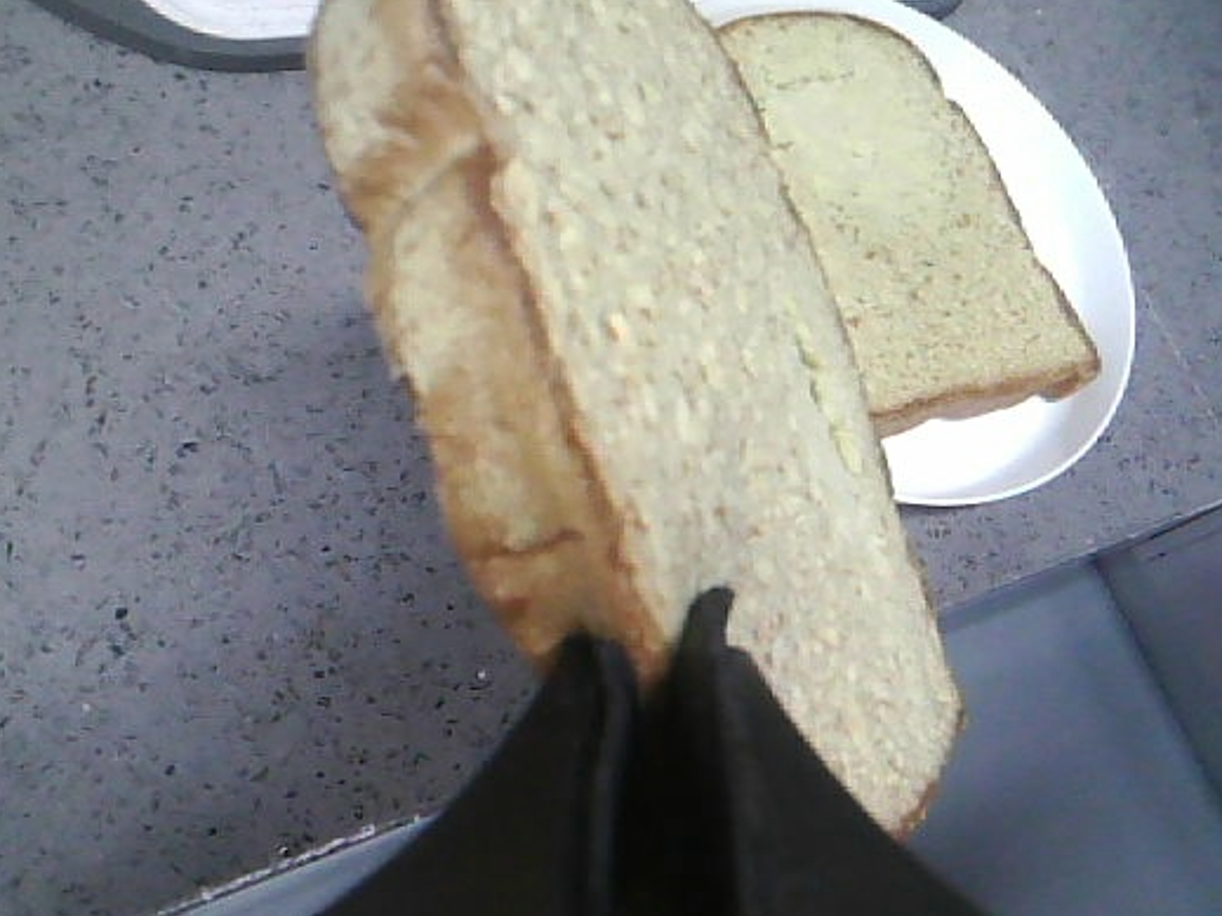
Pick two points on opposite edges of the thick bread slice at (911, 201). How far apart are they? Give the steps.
True size ≈ 13.7 cm
Edges: (837, 14), (993, 408)
Size in pixels = √((993 − 837)² + (408 − 14)²) = 424 px
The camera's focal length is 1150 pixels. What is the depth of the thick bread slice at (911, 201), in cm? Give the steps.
Distance = focal length × true size / size in pixels = 1150 × 13.7 / 424 = 37.2 cm
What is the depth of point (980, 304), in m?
0.348
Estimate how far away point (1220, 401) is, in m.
0.403
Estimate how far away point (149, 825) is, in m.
0.239
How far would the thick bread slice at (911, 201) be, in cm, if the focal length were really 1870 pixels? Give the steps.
Distance = focal length × true size / size in pixels = 1870 × 13.7 / 424 = 60.4 cm
